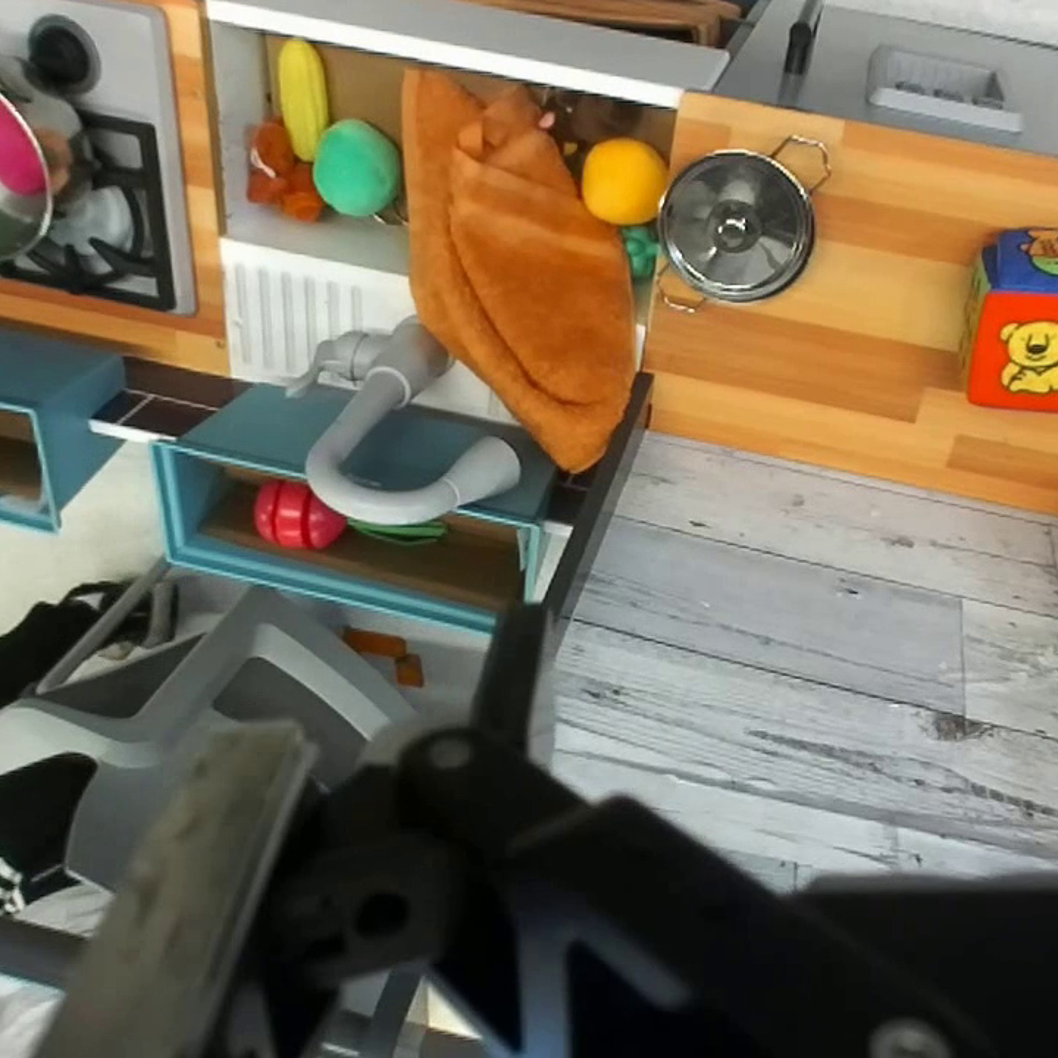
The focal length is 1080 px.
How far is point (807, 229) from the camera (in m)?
0.691
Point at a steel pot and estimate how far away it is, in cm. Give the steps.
Pixel: (735, 215)
Edges: (660, 237), (813, 211)
Size in pixels = sqrt((813 - 660)^2 + (237 - 211)^2) = 155 px
Physical size ≈ 10.1 cm
Depth = focal length * physical size / size in pixels = 1080 * 10.1 / 155 = 70.4 cm
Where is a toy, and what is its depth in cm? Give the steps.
Pixel: (1042, 299)
Edges: (1033, 408), (1049, 228)
Size in pixels = sqrt((1049 - 1033)^2 + (408 - 228)^2) = 181 px
Physical size ≈ 11.5 cm
Depth = focal length * physical size / size in pixels = 1080 * 11.5 / 181 = 68.6 cm
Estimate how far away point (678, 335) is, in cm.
78.8
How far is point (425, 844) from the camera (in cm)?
9.8
